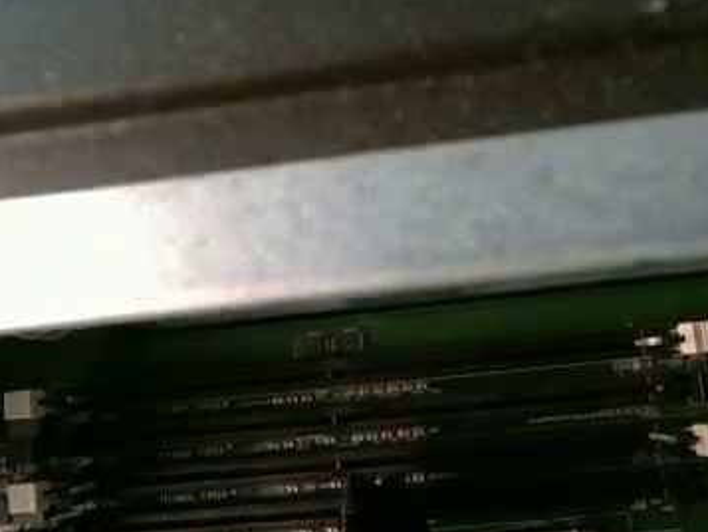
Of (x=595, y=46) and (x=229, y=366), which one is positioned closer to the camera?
(x=595, y=46)

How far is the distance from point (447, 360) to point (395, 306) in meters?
0.018

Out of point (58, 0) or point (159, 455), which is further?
point (159, 455)

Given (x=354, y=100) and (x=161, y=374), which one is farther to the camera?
(x=161, y=374)

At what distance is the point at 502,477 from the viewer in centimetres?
18.0

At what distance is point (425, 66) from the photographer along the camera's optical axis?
3.8 cm

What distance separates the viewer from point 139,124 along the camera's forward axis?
3.9 cm

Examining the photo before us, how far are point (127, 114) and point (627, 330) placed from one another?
0.162 m

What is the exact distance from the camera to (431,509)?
0.181 metres

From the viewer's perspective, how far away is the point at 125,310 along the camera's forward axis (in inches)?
1.53

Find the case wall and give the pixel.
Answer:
(350, 213)

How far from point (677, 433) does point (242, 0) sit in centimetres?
16.3

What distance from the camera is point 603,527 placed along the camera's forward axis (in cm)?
17.8

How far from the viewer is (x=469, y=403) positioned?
0.601 ft

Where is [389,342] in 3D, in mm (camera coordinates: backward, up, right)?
(-188, -18, 8)

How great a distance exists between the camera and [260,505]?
0.186 meters

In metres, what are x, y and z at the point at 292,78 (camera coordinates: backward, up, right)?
(-0.038, 0.009, -0.003)
